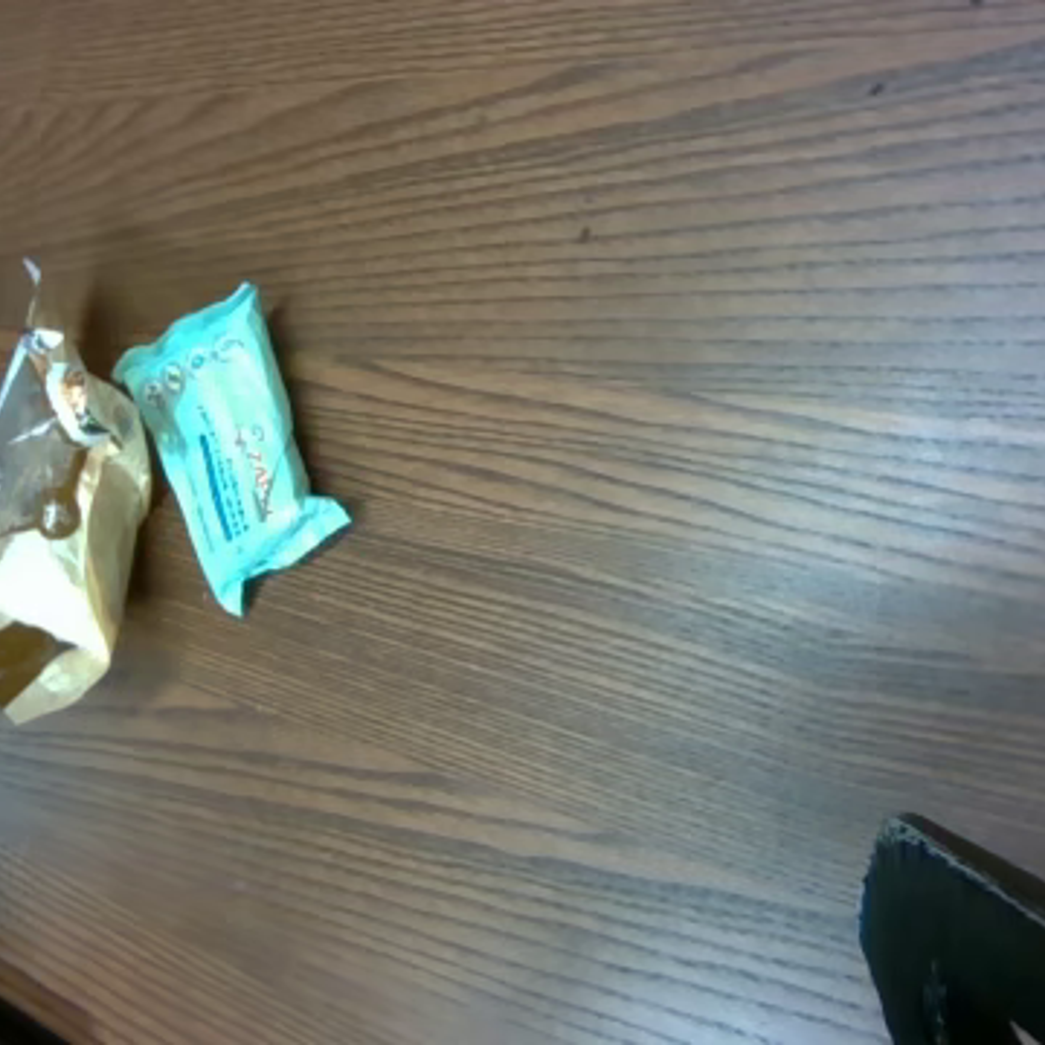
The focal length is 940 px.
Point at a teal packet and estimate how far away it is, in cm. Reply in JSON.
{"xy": [201, 378], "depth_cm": 40.9}
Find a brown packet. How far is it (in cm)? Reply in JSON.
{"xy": [27, 619], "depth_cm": 41.3}
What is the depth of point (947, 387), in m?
0.30
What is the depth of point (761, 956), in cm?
32.0
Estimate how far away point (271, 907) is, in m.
0.43
